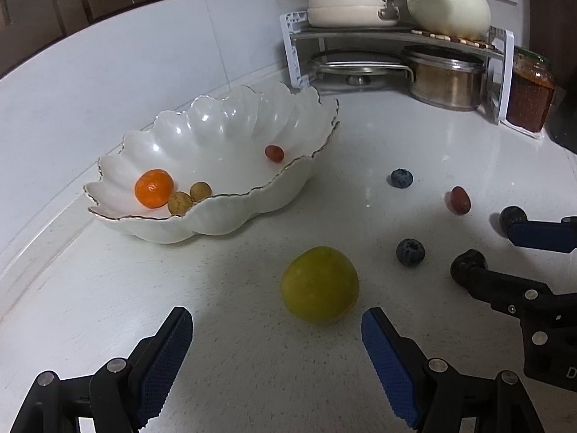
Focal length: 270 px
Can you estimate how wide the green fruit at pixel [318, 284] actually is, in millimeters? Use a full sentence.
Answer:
The physical width of the green fruit at pixel [318, 284] comes out to 47 mm.
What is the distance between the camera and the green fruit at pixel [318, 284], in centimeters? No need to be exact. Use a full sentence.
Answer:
From the lens, the green fruit at pixel [318, 284] is about 15 cm away.
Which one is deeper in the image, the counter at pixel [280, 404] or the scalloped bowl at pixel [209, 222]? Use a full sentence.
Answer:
Of the two, the scalloped bowl at pixel [209, 222] and the counter at pixel [280, 404], the farther is the scalloped bowl.
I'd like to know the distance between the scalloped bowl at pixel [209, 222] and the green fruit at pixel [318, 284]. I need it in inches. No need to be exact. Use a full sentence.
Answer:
The scalloped bowl at pixel [209, 222] and the green fruit at pixel [318, 284] sit about 4 in from each other.
